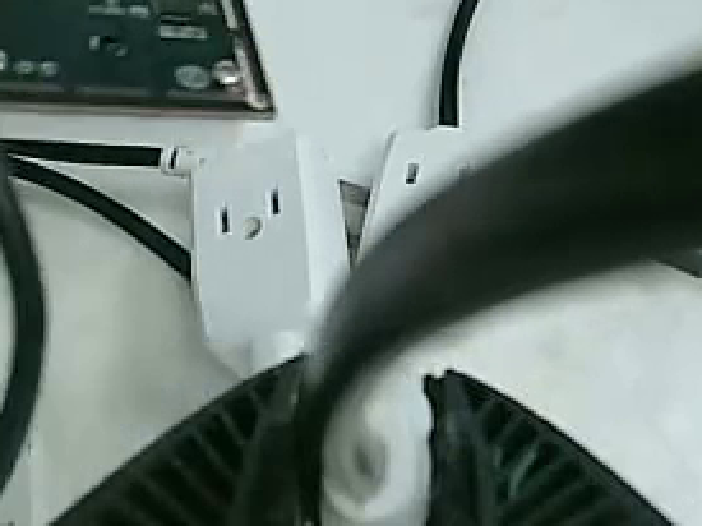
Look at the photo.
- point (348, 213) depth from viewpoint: 11.0 inches
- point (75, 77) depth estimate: 11.0 inches
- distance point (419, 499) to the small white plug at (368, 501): 0.2 inches
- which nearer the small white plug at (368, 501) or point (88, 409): the small white plug at (368, 501)
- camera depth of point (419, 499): 4.7 inches
